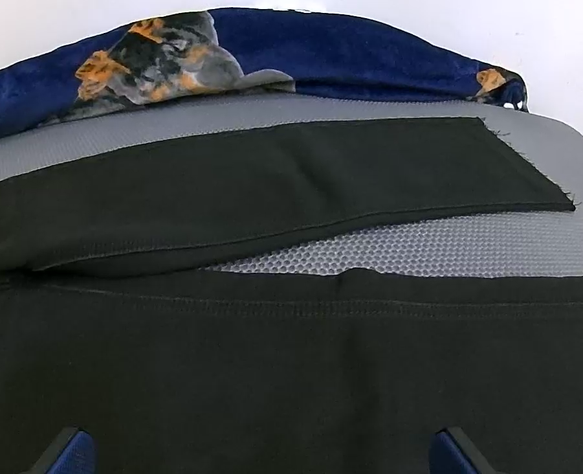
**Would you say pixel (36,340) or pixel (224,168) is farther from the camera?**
Pixel (224,168) is the farther one.

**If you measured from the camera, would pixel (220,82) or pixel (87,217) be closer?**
It looks like pixel (87,217) is nearer.

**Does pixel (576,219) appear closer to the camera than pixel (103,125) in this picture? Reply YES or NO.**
YES

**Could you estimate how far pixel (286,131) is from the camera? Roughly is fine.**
The depth is 0.42 m.

